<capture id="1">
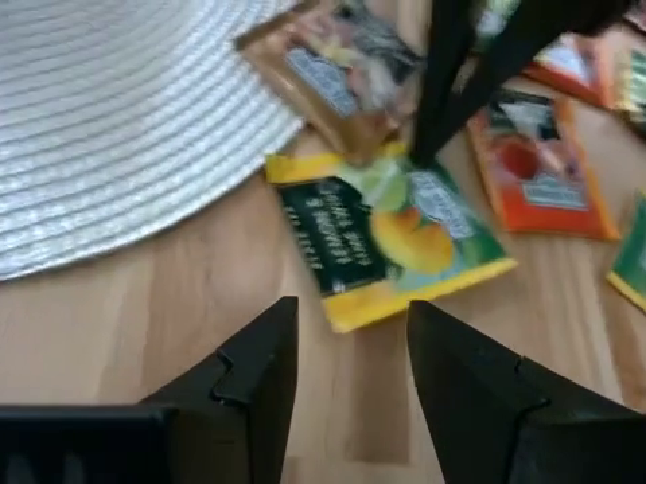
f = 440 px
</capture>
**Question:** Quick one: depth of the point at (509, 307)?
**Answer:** 160 mm

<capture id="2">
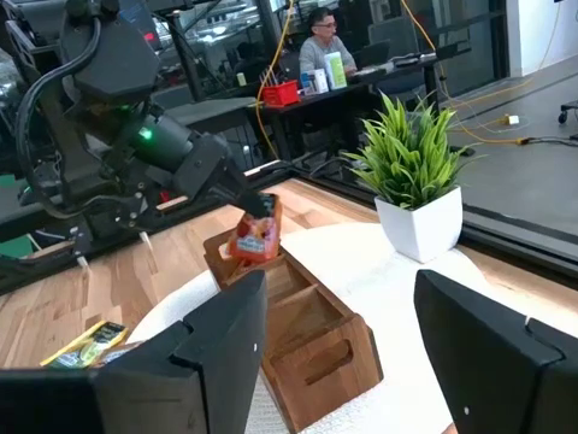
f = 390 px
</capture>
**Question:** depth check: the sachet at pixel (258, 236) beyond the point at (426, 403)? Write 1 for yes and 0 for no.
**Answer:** 1

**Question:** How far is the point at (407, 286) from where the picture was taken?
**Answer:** 382 mm

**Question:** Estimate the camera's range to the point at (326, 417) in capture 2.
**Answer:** 273 mm

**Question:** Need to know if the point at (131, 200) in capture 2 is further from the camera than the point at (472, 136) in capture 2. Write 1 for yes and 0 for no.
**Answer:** 0

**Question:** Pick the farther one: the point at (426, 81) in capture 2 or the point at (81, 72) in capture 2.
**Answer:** The point at (426, 81) in capture 2

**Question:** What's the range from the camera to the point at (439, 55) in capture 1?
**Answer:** 149 mm

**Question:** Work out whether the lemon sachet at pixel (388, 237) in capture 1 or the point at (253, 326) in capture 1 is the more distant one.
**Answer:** The lemon sachet at pixel (388, 237) in capture 1

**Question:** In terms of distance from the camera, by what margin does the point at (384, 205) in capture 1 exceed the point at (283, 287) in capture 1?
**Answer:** 21 mm

